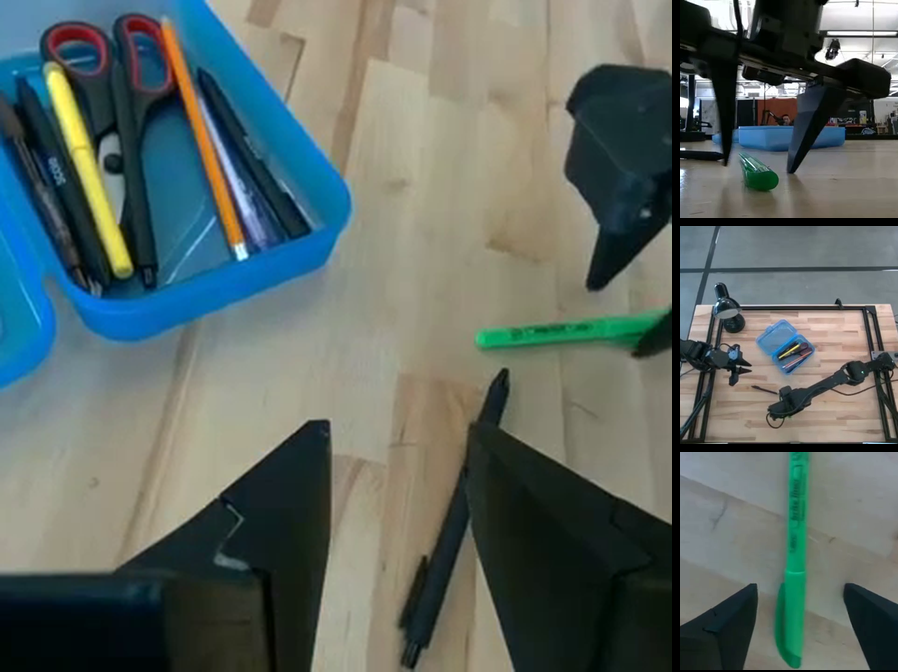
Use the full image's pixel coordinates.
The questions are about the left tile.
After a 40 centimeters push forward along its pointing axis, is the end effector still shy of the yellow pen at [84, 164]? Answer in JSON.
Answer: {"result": false}
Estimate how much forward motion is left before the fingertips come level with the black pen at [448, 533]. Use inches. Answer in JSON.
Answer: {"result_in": 4.7}
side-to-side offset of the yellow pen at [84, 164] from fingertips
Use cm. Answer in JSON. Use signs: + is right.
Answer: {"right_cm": -14.1}
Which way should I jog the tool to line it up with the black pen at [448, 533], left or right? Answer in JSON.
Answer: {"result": "right"}
